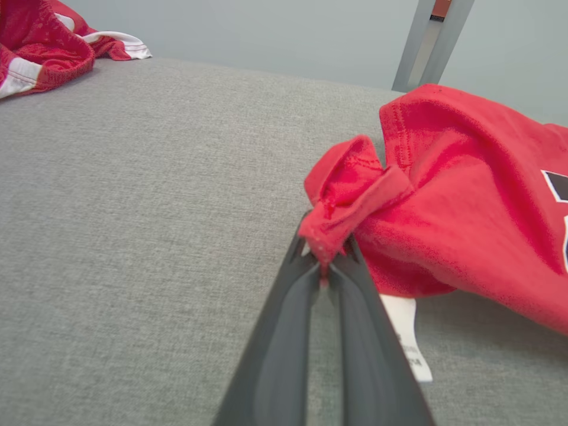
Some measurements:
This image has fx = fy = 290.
Looking at this photo, would you say pixel 369,103 is nearer to the camera than pixel 506,290? Yes or no?
No.
Quick one: depth of pixel 288,97? Report lengths in cm. Leave out the unit.
28.7
Estimate how far pixel 99,293 lies from pixel 369,103 in the physical scene. Report lengths in cm. Leave out the unit.
28.1
I'd like the distance from the camera to pixel 445,94. Report lengths in cm. Leave out the unit.
17.9
From where this photo was taken, how far away is pixel 99,293? Report lengths in cm. Leave out the unit.
14.8
